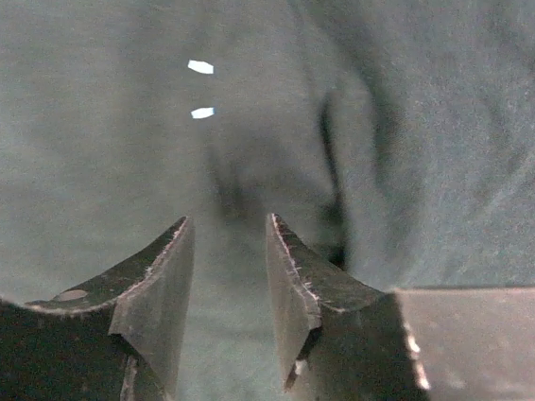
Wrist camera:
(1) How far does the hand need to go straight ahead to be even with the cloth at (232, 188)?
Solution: The fingertips would draw level with the cloth at (232, 188) after a forward move of 2.9 cm.
